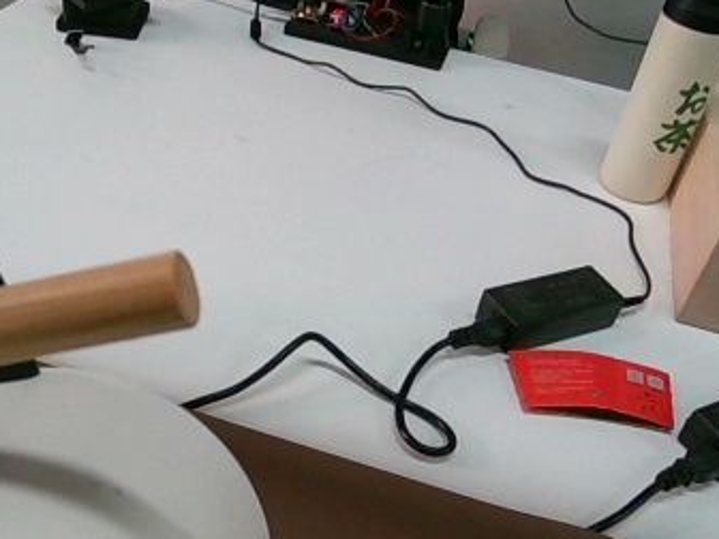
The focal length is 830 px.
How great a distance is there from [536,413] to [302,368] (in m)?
0.17

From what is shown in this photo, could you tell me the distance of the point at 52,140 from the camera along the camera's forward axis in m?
0.75

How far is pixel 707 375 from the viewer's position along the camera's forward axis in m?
0.64

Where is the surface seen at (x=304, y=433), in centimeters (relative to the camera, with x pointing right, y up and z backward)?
(-3.6, -10.6, -52.8)

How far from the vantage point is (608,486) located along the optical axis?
53.8 cm

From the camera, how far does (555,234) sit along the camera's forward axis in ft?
2.51

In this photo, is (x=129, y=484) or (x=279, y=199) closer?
(x=129, y=484)

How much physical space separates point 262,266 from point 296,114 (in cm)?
26.4

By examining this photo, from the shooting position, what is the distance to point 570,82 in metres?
1.04

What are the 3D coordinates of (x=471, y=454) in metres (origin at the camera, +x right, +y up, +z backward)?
(0.073, -0.121, -0.539)

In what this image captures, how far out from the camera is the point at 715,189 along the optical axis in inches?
27.44

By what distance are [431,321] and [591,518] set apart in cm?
19.1

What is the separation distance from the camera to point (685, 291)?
688mm

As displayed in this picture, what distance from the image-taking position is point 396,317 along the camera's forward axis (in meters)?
0.64

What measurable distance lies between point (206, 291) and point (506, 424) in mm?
239

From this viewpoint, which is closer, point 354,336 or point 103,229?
point 354,336

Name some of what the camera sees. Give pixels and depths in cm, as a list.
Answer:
- bottle [677,80]: 76.5 cm
- cup [3,507]: 10.3 cm
- white table [257,167]: 77.3 cm

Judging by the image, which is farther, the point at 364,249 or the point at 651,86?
the point at 651,86
